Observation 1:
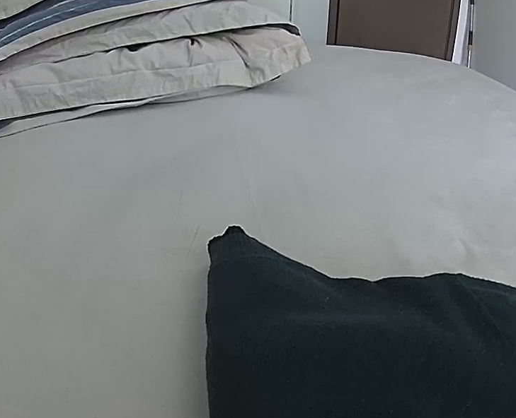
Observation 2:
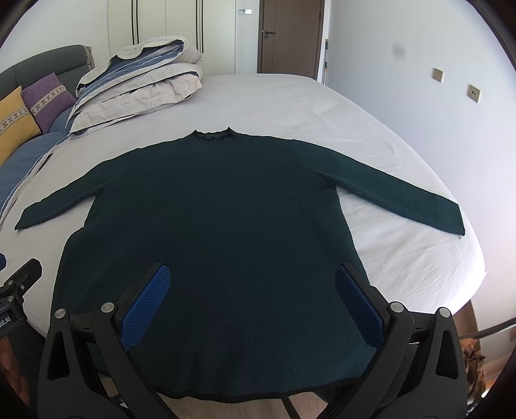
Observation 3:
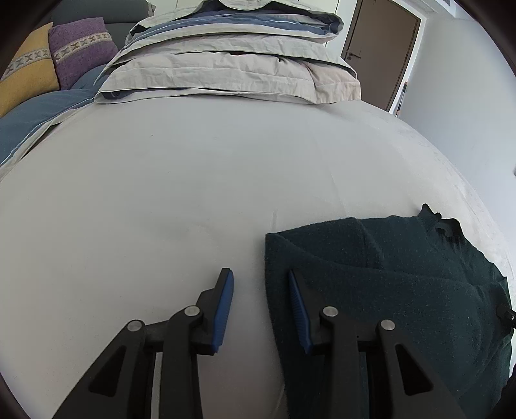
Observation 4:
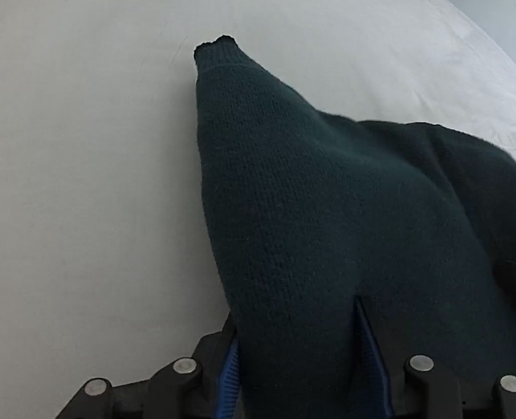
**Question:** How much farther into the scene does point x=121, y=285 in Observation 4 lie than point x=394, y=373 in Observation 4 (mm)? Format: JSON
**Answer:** {"result_mm": 84}

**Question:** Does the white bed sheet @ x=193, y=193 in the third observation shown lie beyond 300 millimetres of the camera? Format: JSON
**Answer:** {"result": false}

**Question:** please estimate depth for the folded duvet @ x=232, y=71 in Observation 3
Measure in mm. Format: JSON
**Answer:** {"result_mm": 351}

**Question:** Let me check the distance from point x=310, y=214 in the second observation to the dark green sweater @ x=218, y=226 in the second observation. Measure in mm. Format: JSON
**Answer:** {"result_mm": 162}

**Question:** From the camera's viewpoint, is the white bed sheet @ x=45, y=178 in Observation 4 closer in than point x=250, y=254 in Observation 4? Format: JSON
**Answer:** {"result": false}

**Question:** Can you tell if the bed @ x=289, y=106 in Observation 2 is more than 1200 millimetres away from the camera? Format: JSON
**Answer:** {"result": false}

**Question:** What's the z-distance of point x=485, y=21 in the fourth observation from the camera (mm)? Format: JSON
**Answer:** {"result_mm": 1268}

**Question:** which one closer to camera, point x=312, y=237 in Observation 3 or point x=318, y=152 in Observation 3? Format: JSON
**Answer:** {"result": "point x=312, y=237 in Observation 3"}

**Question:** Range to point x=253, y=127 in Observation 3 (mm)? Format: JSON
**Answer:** {"result_mm": 286}

